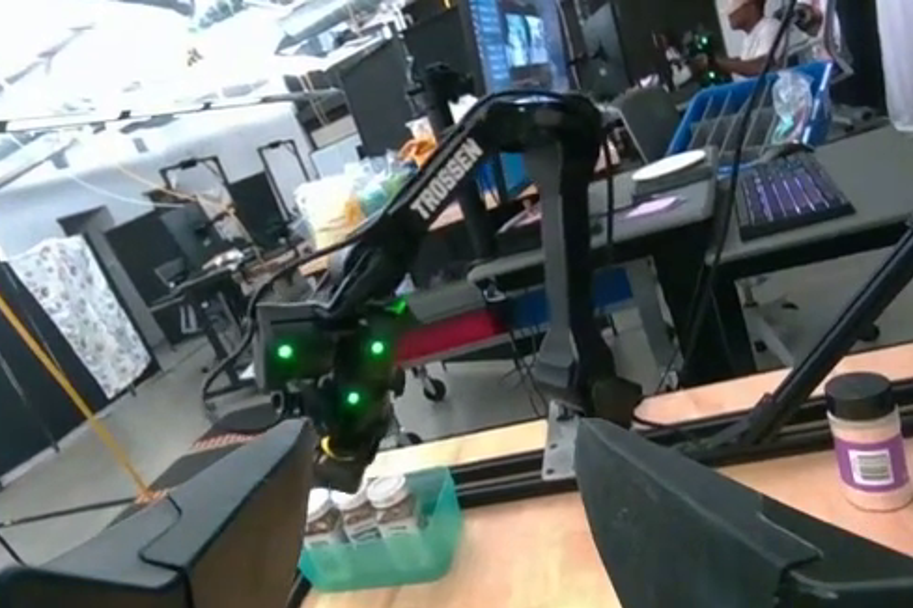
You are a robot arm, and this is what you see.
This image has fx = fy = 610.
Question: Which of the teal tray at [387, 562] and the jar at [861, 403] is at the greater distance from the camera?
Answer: Probably the teal tray.

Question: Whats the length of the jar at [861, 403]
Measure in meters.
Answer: It measures roughly 0.115 meters.

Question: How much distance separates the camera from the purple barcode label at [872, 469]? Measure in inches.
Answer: 19.4 inches, roughly.

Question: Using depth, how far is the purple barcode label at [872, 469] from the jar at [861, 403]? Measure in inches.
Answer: About 2.3 inches apart.

